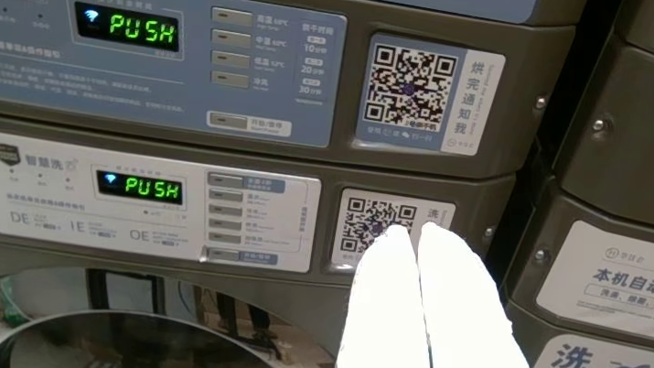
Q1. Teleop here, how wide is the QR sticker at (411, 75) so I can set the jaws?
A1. About 2.5 inches.

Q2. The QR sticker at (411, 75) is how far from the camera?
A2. About 17.4 inches.

